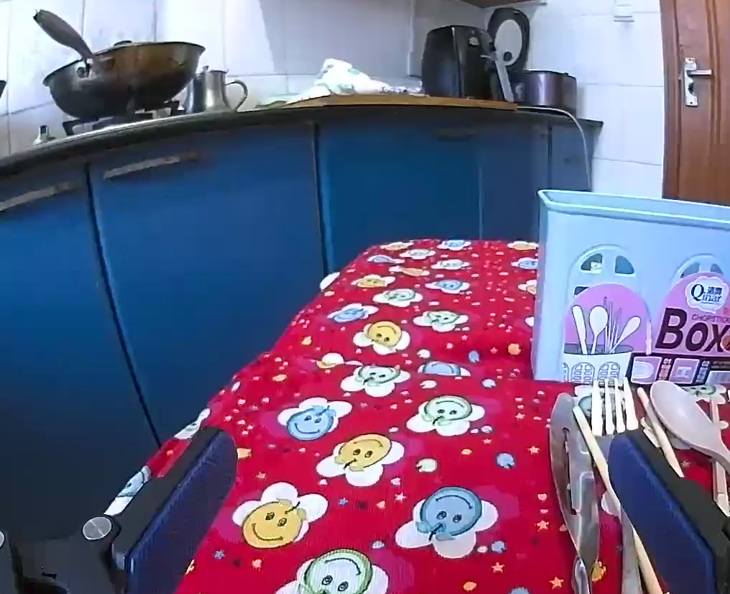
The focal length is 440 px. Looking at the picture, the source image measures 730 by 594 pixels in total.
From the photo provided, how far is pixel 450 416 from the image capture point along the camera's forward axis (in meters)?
0.231

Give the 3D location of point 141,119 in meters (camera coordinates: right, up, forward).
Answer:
(-0.446, 0.340, 0.741)

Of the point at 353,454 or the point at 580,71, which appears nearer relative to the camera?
the point at 353,454

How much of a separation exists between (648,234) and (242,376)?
0.874 feet

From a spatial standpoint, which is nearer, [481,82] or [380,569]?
[380,569]

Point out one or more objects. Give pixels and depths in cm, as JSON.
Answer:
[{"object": "blue kitchen counter", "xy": [149, 185], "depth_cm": 56.7}, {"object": "metal knife", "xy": [573, 480], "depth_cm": 16.9}, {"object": "beige spoon", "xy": [688, 422], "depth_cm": 17.3}, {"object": "light-blue utensil box", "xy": [659, 293], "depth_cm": 21.1}, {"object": "red smiley tablecloth", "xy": [379, 458], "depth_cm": 20.4}]

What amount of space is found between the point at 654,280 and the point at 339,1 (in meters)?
1.389

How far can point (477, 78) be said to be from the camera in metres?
1.223

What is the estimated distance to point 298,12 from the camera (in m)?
1.132

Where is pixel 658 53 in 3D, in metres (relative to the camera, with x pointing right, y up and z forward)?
(1.014, 0.893, 1.156)

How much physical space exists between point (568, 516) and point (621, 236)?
148mm

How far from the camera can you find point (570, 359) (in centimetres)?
24.4

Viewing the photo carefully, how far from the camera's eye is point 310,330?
35.3cm

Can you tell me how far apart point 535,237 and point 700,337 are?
3.779ft

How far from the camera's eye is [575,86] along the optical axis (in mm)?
1371

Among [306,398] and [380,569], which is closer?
[380,569]

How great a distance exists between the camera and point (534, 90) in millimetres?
1359

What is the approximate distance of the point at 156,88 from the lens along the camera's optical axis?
69.6 cm
